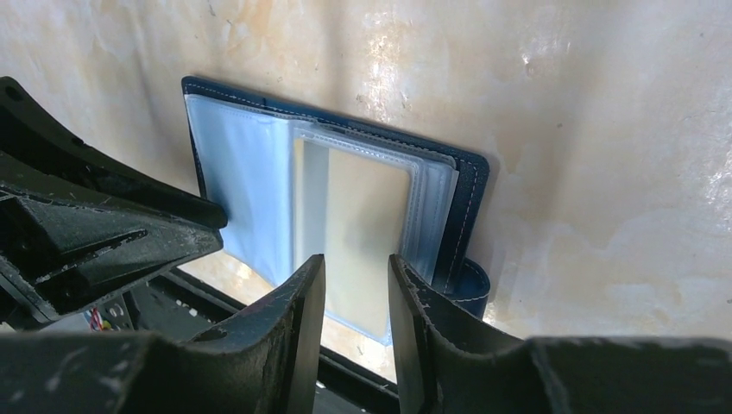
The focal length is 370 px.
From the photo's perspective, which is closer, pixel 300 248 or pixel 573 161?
pixel 573 161

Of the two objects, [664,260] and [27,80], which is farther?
[27,80]

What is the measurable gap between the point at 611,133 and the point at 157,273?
0.202m

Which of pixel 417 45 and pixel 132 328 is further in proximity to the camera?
pixel 132 328

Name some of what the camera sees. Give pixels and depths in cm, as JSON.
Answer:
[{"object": "bench", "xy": [560, 129], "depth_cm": 11.3}, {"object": "holder", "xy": [470, 186], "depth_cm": 13.1}, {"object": "card", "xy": [353, 207], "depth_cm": 15.6}]

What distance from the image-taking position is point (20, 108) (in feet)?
0.570

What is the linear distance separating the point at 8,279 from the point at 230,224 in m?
0.096

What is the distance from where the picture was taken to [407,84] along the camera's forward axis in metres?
0.133

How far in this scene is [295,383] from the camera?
81 millimetres

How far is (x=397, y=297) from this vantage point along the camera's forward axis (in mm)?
113

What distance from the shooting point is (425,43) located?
4.90 inches

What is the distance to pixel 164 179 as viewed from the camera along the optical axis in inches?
9.69

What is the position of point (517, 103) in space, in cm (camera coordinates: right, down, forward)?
(4.7, -3.3, 11.7)

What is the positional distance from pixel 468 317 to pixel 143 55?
222 millimetres

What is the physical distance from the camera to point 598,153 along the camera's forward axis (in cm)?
11.0

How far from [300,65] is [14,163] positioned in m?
0.125

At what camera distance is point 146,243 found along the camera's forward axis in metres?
0.180

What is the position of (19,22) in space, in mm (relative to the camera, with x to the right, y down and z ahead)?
(-251, -135, 268)
